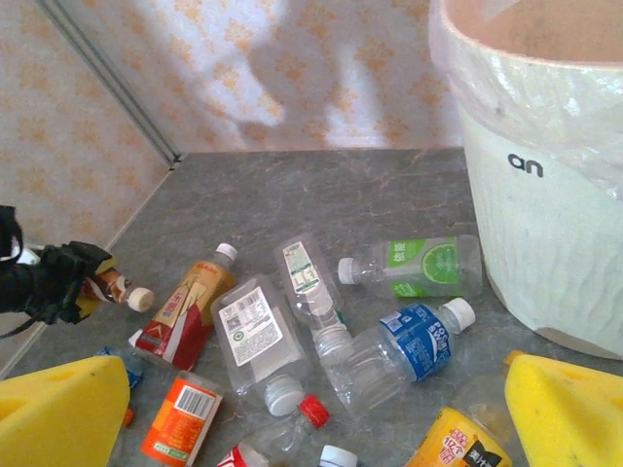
Estimate how far from the lens the spot at pixel (176, 208) is. Use metres. Leave out the unit.
0.756
Can you tell how far the cream cap at (141, 299) is from the camera (metres)? Leave out the unit.
0.531
Does the camera see the spot at pixel (436, 341) at a greater distance than the spot at pixel (342, 241)? (yes/no)
no
Work out how far the spot at pixel (529, 74) is from the camera's viewpoint. Use metres. Leave out the unit.
0.170
Can you tell how far the spot at pixel (348, 168) is from the camera (metres)? Leave out the unit.
0.648
Report the depth value at the spot at pixel (88, 42). Use metres. Leave out the unit.
0.742
What depth would a depth sensor at the camera report for the spot at pixel (245, 88) (metres)? Leave out the unit.
0.684
